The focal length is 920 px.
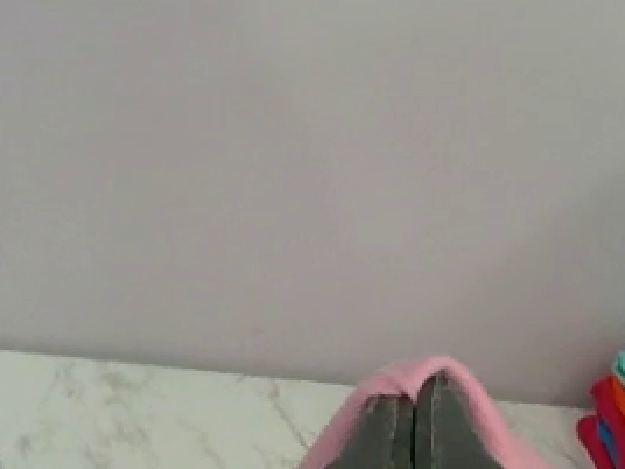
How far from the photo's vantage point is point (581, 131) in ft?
2.842

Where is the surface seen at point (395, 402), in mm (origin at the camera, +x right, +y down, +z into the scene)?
(12, 24, 128)

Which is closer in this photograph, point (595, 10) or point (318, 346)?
point (595, 10)

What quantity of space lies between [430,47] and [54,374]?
47.8 cm

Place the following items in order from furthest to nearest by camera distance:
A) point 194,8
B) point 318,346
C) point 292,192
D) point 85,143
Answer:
point 318,346 → point 292,192 → point 85,143 → point 194,8

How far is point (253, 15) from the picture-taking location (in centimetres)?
76.0

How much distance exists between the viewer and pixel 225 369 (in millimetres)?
988

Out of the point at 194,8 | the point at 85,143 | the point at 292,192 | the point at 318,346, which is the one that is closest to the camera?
the point at 194,8

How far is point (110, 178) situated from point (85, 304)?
147 millimetres

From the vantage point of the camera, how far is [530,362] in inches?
41.32

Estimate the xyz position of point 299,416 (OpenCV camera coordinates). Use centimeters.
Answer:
(-1.2, 19.2, 96.1)

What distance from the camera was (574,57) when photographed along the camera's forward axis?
0.818 meters

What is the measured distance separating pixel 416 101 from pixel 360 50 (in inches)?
2.90

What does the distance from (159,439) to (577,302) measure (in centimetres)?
47.2

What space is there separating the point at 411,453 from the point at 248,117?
72.4cm

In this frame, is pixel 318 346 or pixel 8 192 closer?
pixel 8 192

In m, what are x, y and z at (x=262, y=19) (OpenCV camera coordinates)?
(-0.039, -0.174, 0.764)

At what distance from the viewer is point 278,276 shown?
0.925 m

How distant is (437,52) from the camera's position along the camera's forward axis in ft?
2.623

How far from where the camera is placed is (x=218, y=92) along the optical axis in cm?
79.9

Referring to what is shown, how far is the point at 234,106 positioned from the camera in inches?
31.83

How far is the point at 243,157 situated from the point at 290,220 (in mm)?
83
